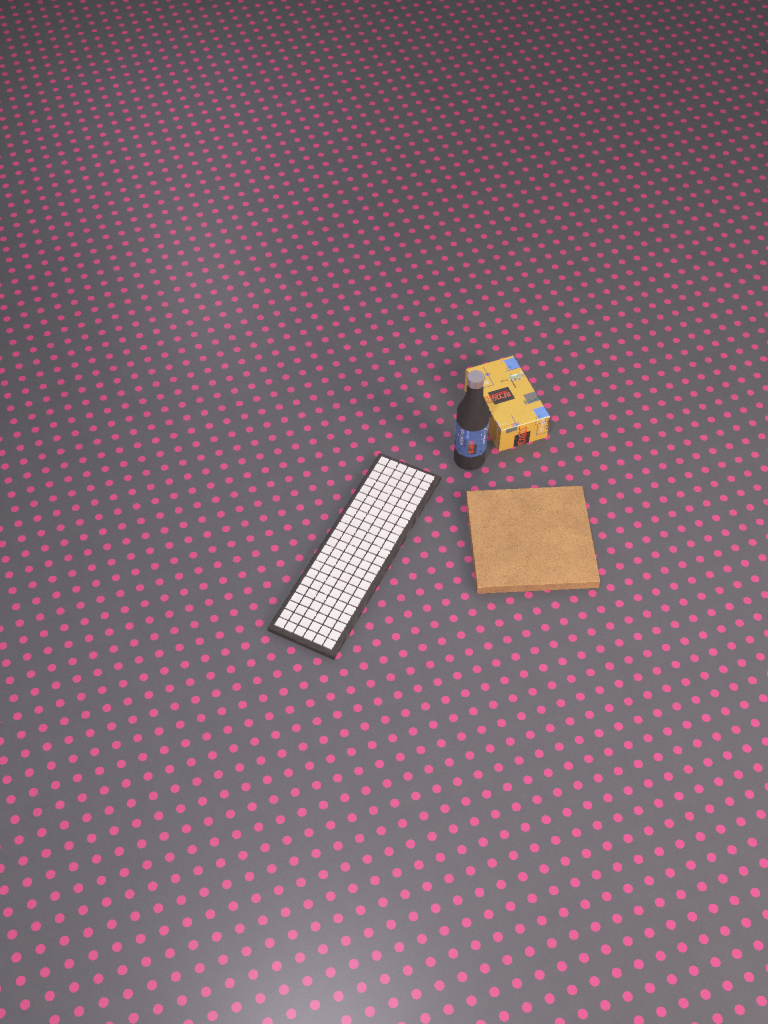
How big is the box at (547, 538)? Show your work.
Real size: about 21.8 cm
Edge pixels: (471, 542), (591, 536)
Size in pixels = sqrt((591 - 471)^2 + (542 - 536)^2) = 120 px
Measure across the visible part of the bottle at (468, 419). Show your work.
Real size: about 5.8 cm
Edge pixels: (456, 418), (488, 421)
Size in pixels = sqrt((488 - 456)^2 + (421 - 418)^2) = 32 px
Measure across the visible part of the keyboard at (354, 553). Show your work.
Real size: about 12.9 cm
Edge pixels: (326, 536), (385, 572)
Size in pixels = sqrt((385 - 326)^2 + (572 - 536)^2) = 69 px
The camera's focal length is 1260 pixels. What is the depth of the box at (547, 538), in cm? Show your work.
Distance = focal length * real size / size in pixels = 1260 * 21.8 / 120 = 228.9 cm
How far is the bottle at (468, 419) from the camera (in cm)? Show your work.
Distance = focal length * real size / size in pixels = 1260 * 5.8 / 32 = 228.4 cm
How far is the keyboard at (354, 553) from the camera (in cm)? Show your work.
Distance = focal length * real size / size in pixels = 1260 * 12.9 / 69 = 235.6 cm
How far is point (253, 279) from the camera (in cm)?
270.2
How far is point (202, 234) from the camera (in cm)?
278.7
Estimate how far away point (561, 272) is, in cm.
271.2
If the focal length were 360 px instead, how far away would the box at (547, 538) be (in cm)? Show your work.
Distance = focal length * real size / size in pixels = 360 * 21.8 / 120 = 65.4 cm
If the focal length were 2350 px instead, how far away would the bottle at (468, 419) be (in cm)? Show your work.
Distance = focal length * real size / size in pixels = 2350 * 5.8 / 32 = 425.9 cm
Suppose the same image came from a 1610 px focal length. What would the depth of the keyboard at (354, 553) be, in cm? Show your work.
Distance = focal length * real size / size in pixels = 1610 * 12.9 / 69 = 301.0 cm
